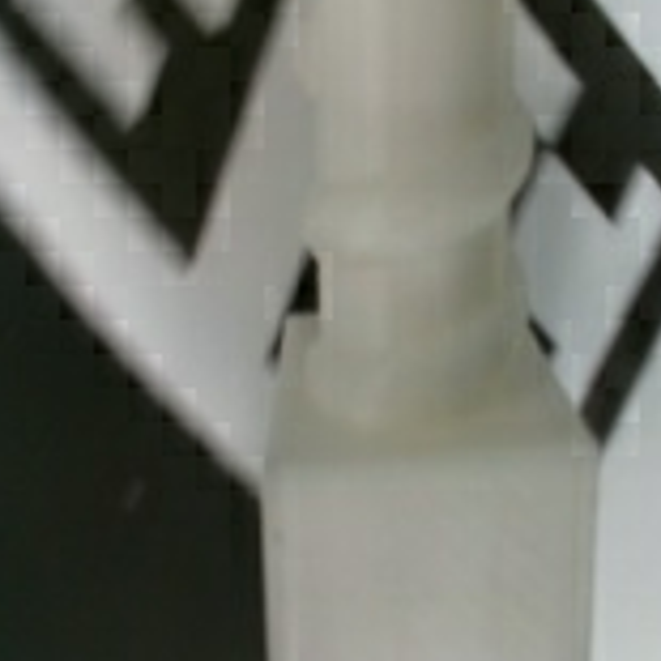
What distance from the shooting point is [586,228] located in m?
0.096

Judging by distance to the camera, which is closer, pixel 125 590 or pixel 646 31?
pixel 646 31

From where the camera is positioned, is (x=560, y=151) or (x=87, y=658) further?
(x=87, y=658)

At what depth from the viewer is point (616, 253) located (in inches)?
3.78

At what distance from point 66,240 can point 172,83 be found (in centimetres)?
2.1

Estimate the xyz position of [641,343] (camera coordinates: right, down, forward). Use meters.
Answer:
(0.046, 0.001, 0.098)

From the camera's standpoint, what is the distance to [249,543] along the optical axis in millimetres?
109

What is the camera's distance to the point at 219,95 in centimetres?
9.6

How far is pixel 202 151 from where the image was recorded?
98 mm

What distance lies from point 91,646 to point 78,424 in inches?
0.88

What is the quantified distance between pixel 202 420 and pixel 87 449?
0.019 metres

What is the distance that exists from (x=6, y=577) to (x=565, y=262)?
93 millimetres

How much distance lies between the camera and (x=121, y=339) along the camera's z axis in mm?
104

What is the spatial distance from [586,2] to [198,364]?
0.206ft

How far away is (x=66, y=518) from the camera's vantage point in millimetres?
110

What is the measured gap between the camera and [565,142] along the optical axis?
0.094 m

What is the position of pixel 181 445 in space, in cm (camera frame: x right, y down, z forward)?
(-2.3, 1.0, 10.7)

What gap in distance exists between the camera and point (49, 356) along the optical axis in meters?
0.105

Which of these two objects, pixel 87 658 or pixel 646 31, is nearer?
pixel 646 31

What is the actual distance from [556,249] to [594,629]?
3.7 centimetres

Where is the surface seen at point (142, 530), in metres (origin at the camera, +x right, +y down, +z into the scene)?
(-0.030, 0.018, 0.110)
